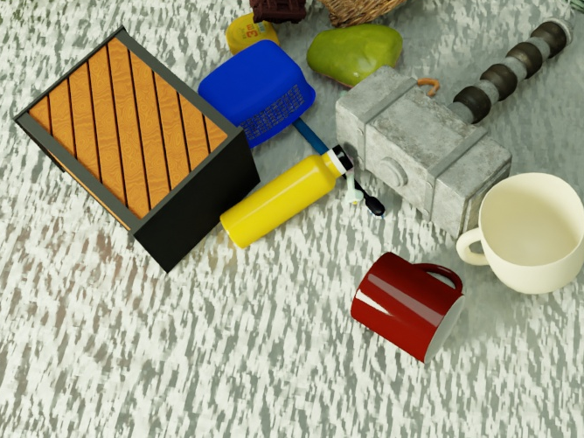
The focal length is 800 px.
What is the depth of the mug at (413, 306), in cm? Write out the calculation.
Opposite edges: (366, 271), (452, 327)
Physical span across the line of sight ≈ 9.7 cm
Apparent span = √((452 − 366)² + (327 − 271)²) = 103 px
Depth = focal length × physical span ÷ apparent span = 800 × 9.7 ÷ 103 = 75.3 cm
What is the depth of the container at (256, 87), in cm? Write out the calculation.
Opposite edges: (228, 59), (291, 124)
Physical span across the line of sight ≈ 10.2 cm
Apparent span = √((291 − 228)² + (124 − 59)²) = 91 px
Depth = focal length × physical span ÷ apparent span = 800 × 10.2 ÷ 91 = 89.7 cm
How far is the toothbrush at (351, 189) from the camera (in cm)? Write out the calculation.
Opposite edges: (342, 92), (354, 205)
Physical span across the line of sight ≈ 12.4 cm
Apparent span = √((354 − 342)² + (205 − 92)²) = 114 px
Depth = focal length × physical span ÷ apparent span = 800 × 12.4 ÷ 114 = 87.0 cm
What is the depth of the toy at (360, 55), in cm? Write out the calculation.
Opposite edges: (307, 62), (402, 47)
Physical span across the line of sight ≈ 11.1 cm
Apparent span = √((402 − 307)² + (62 − 47)²) = 96 px
Depth = focal length × physical span ÷ apparent span = 800 × 11.1 ÷ 96 = 92.5 cm
